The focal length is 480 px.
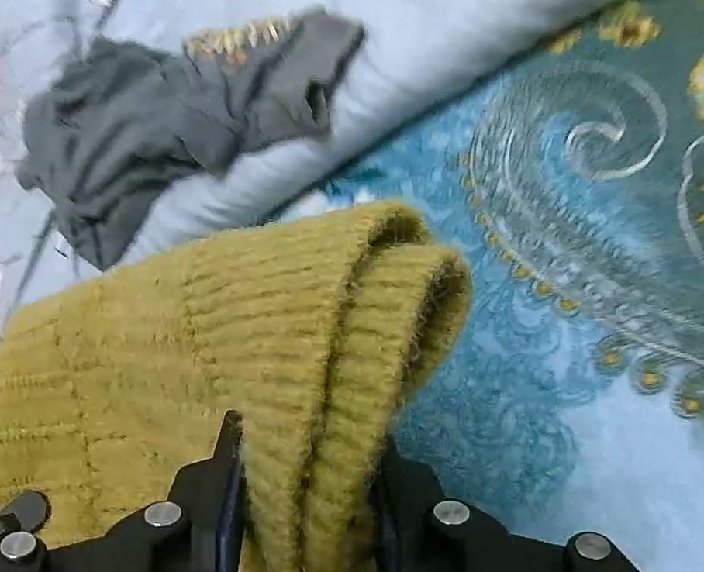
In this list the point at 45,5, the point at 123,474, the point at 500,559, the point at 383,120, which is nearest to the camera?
the point at 500,559

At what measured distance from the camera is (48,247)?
454 millimetres

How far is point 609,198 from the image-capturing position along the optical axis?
0.24 metres

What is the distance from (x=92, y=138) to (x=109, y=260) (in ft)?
0.40

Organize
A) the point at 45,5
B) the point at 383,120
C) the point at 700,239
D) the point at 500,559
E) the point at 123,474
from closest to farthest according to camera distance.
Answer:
the point at 500,559 < the point at 123,474 < the point at 700,239 < the point at 383,120 < the point at 45,5

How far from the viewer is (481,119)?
0.30 metres

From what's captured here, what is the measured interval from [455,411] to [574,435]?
0.07m

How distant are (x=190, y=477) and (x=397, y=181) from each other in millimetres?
266

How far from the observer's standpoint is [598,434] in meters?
0.22

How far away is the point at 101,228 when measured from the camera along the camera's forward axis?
1.311 feet

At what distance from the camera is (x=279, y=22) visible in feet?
1.18

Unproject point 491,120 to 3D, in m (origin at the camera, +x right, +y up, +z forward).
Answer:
(0.094, 0.108, 0.293)

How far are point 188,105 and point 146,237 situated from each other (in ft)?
0.40

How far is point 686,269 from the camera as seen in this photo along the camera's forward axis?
21.2 centimetres

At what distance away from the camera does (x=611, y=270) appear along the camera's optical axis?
235mm

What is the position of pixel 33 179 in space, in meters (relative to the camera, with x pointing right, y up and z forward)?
(-0.381, 0.134, 0.475)

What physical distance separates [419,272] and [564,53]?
0.901 feet

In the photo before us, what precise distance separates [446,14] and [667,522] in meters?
0.33

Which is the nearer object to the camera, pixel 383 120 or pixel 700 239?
pixel 700 239

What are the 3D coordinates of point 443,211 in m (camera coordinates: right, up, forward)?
(0.058, 0.047, 0.298)

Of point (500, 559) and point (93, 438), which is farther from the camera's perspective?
point (93, 438)

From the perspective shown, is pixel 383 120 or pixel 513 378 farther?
pixel 383 120

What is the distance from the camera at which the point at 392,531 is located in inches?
2.97
